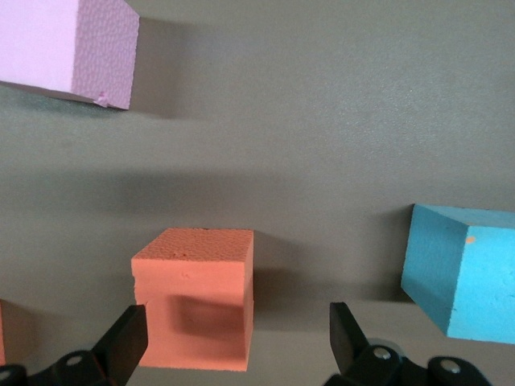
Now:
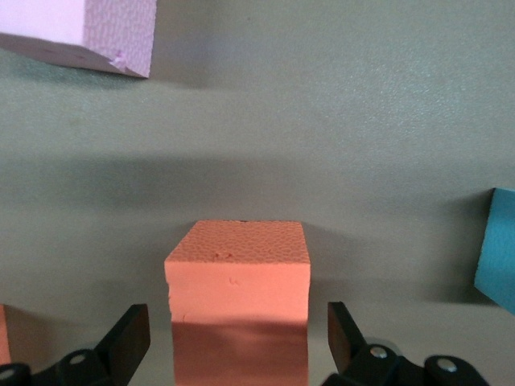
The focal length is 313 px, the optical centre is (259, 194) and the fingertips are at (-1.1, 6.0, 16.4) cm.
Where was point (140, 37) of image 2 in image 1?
[120, 78]
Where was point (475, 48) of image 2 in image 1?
[393, 90]
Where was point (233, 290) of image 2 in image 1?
[185, 282]
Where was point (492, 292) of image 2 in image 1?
[415, 293]
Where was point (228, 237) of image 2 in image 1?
[188, 241]
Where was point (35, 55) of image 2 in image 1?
[36, 92]
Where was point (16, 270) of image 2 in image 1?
[12, 269]
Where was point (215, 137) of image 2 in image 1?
[182, 159]
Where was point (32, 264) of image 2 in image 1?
[26, 263]
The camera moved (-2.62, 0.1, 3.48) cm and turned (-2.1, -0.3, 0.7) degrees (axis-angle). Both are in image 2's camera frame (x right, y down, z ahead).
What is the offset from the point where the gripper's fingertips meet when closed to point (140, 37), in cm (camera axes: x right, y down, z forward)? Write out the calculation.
Same point in image 1: (120, 78)
Lens distortion: small
Corrected for the turn = (120, 78) rotated by (2.1, 0.3, -0.7) degrees = (118, 67)
Shift in y = 67 - 37 = 30 px
Pixels from centre = 67 - 194 = -127 px
Depth = (focal length * move down - pixels from centre * move ahead) / shift = (313 * 0.1 - (-127) * 3.48) / 30 = (31.3 - (-441.96)) / 30 = 473.26 / 30 = 15.8 cm
Right of the camera = (x - centre x) * depth / focal length = (140 - 259) * 15.8 / 313 = -6.0 cm
Down from the camera = (y - centre y) * depth / focal length = (37 - 194) * 15.8 / 313 = -7.9 cm
Offset = (right, down, depth) - fingertips = (-6.0, -7.9, 15.8) - (-1.1, 6.0, 16.4) = (-4.9, -13.9, -0.6) cm
Would closing now pinch that exact spot? no
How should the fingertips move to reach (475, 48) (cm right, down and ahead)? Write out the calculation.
Same point in image 1: (393, 90)
Lens distortion: small
Corrected for the turn = (393, 90) rotated by (2.1, 0.3, -0.7) degrees = (395, 75)
Shift in x = 395 - 475 = -80 px
Pixels from centre = 395 - 259 = 136 px
Depth = (focal length * move right - pixels from centre * move ahead) / shift = (313 * (-2.62) - 136 * 3.48) / (-80) = (-820.06 - 473.28) / (-80) = -1293.34 / (-80) = 16.2 cm
Right of the camera ≈ 11.4 cm
Down from the camera ≈ -7.6 cm
Offset = (right, down, depth) - fingertips = (11.4, -7.6, 16.2) - (-1.1, 6.0, 16.4) = (12.5, -13.6, -0.2) cm
Would closing now pinch that exact spot? no
